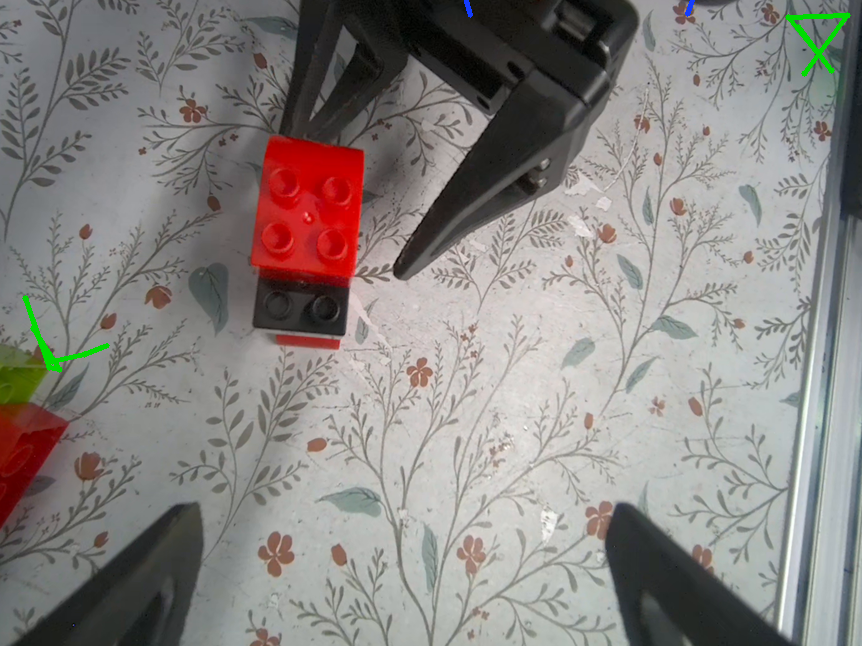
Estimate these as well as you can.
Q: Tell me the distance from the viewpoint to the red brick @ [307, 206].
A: Close to 13.4 cm.
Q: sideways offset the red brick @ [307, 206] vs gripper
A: Estimate: 2.9 cm to the left.
